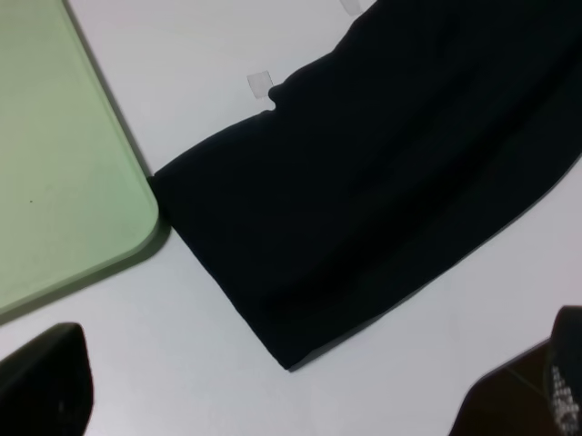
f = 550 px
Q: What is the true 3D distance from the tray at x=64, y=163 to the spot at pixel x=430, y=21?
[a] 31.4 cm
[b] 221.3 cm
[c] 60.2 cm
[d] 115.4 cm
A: a
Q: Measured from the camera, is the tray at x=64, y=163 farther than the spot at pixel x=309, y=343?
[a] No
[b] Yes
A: b
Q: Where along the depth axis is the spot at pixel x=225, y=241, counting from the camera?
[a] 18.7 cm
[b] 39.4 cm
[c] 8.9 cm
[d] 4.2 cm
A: b
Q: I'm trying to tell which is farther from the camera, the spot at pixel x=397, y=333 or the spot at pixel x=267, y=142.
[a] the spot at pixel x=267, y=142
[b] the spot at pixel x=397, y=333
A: a
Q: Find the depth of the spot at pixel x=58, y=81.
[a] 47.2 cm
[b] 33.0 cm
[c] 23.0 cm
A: a
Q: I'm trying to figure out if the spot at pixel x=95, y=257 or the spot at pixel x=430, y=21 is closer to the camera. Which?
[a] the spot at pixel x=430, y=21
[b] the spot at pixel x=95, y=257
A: b
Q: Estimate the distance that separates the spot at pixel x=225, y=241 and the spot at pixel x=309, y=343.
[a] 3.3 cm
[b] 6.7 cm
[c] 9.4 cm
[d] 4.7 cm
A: c
